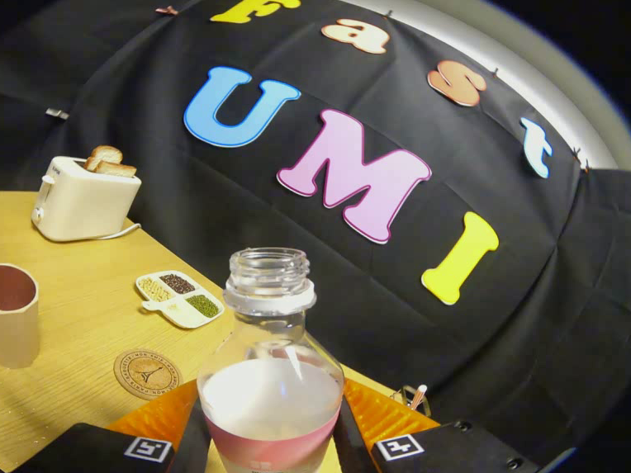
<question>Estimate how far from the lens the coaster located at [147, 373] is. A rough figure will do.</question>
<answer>Around 10 inches.</answer>
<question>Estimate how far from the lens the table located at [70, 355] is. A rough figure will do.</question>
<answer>Around 7 inches.</answer>
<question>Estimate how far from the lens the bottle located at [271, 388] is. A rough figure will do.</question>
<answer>Around 3 inches.</answer>
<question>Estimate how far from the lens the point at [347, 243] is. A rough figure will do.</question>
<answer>Around 28 inches.</answer>
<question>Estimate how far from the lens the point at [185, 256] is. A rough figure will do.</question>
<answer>Around 28 inches.</answer>
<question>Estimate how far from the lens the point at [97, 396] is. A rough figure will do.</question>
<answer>Around 6 inches.</answer>
